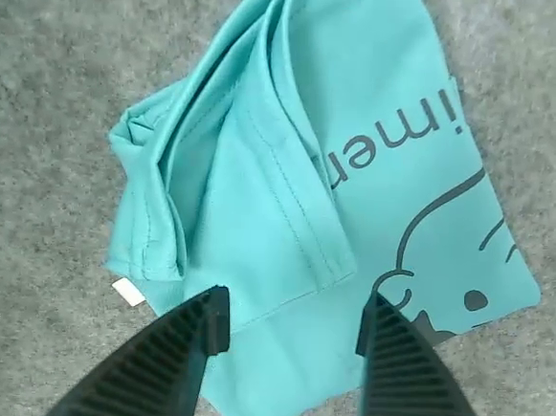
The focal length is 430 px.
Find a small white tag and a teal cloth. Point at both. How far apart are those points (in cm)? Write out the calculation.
Small white tag: at (129, 292), depth ≈ 19.9 cm
Teal cloth: at (305, 176), depth ≈ 15.9 cm
Offset in the image plane ≈ 9.1 cm
Depth offset = 19.9 − 15.9 = 4.0 cm
Straight-line distance = √(offset in the image plane² + depth offset²) = √(9.1² + 4.0²) = 9.9 cm
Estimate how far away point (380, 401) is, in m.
0.09
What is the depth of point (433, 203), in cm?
17.7
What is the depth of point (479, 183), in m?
0.18
